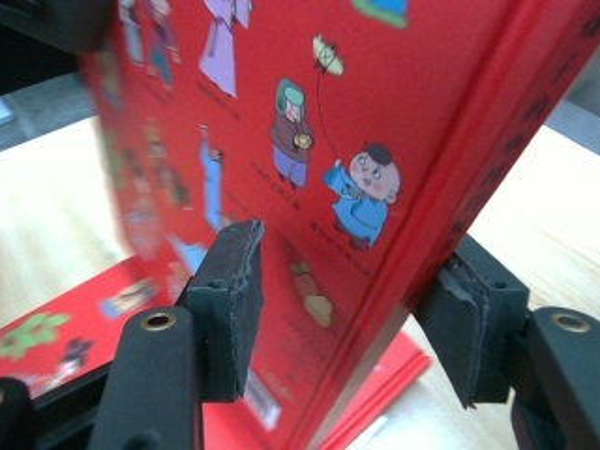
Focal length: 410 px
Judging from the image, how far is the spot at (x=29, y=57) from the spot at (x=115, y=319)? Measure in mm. Looks like 1275 mm.
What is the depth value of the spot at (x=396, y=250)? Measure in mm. That's 72 mm.
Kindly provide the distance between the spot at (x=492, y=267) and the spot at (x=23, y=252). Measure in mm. They're about 324 mm apart.
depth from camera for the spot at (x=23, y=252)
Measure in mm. 296 mm, roughly.
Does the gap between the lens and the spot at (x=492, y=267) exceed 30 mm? Yep
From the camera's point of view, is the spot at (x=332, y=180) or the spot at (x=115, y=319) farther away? The farther one is the spot at (x=115, y=319).
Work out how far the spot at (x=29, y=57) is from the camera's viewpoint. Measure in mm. Looks like 1176 mm.
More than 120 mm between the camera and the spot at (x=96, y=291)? Yep
